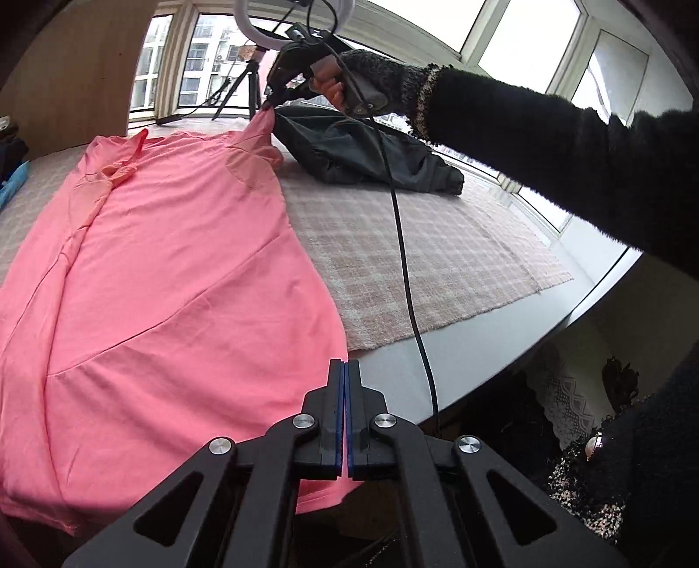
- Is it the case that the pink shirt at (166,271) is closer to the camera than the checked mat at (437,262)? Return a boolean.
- true
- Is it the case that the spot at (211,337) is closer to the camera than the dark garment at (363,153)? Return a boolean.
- true
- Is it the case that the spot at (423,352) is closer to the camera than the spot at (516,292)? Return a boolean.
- true
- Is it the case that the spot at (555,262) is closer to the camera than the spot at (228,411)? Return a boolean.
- false
